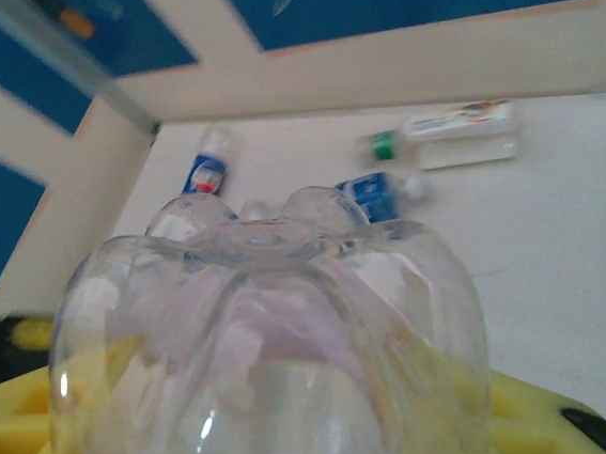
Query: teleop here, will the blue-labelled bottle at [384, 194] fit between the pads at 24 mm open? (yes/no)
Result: No
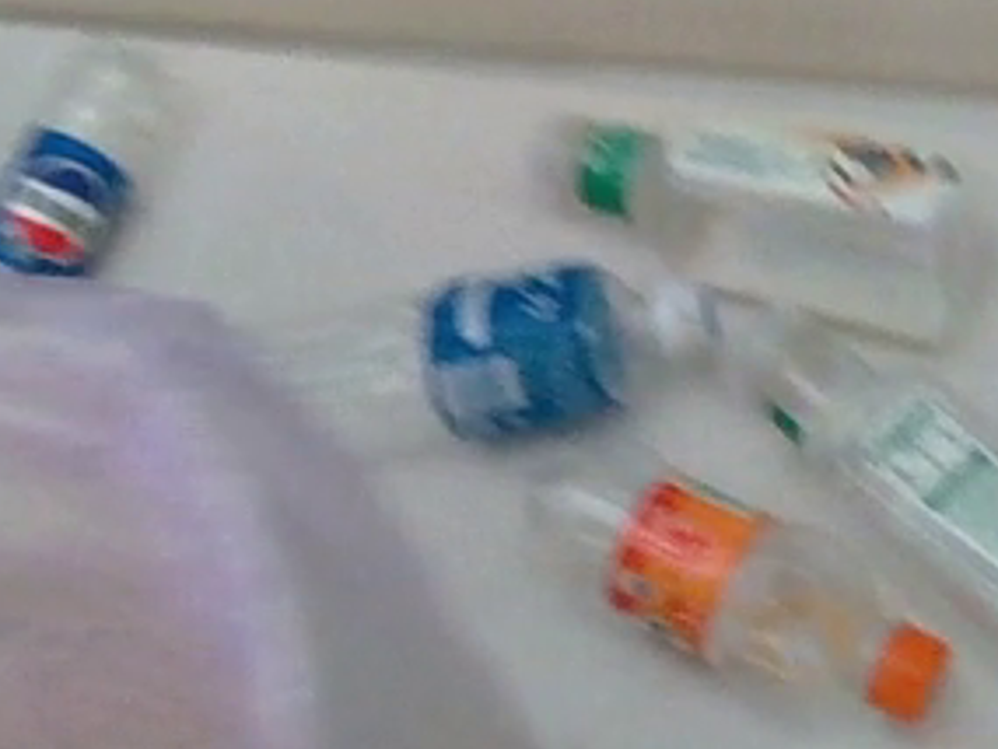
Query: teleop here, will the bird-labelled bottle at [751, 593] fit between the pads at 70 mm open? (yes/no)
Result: Yes
